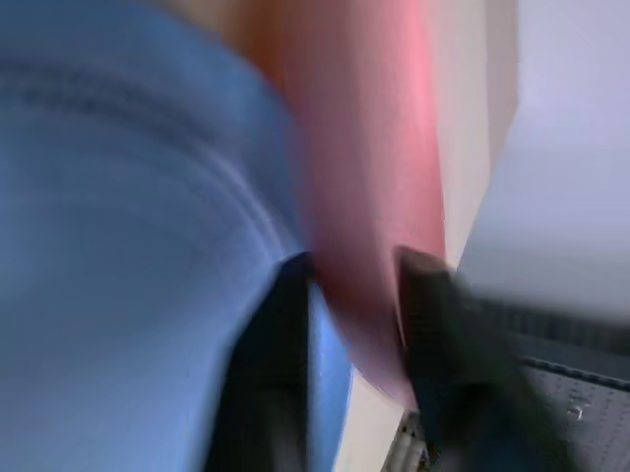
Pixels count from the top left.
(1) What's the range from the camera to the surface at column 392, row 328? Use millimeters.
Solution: 79 millimeters
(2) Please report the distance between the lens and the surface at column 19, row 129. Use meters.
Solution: 0.091 meters
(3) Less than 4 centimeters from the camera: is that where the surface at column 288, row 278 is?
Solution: No
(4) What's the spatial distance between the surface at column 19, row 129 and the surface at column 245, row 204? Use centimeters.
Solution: 7.4 centimeters
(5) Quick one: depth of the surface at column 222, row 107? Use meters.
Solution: 0.130 meters
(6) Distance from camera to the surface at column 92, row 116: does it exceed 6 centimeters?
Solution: Yes
